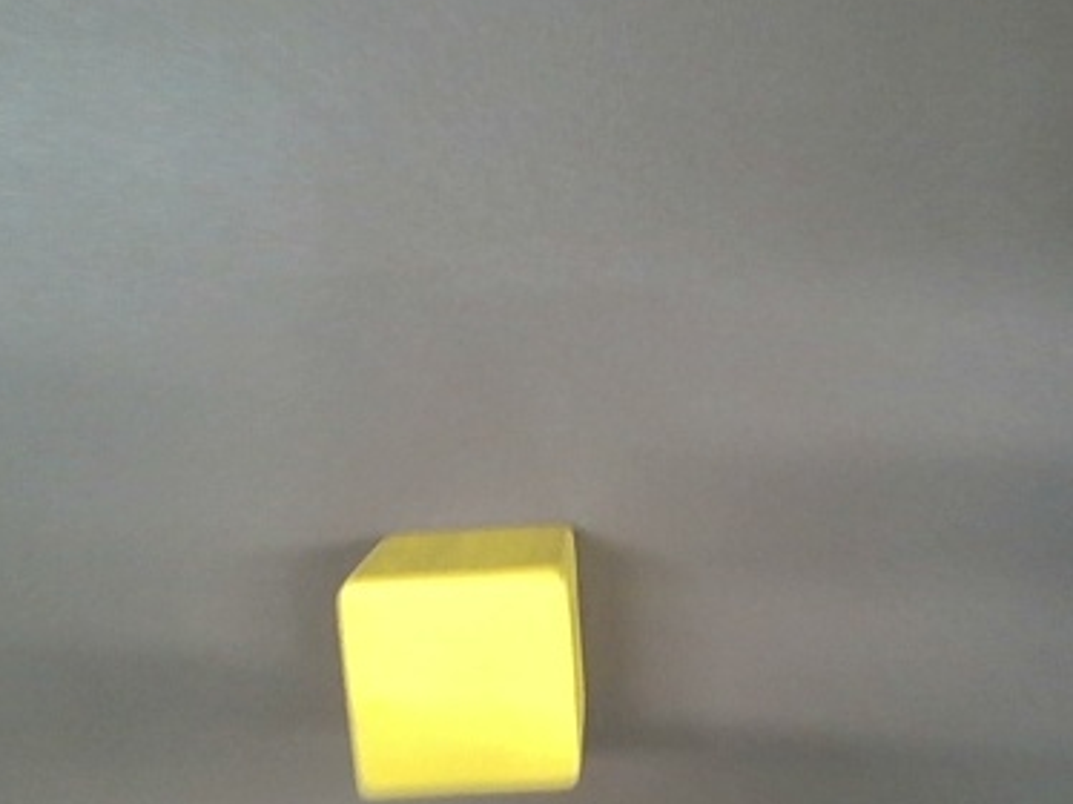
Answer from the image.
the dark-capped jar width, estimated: Not in view
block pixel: (466, 661)
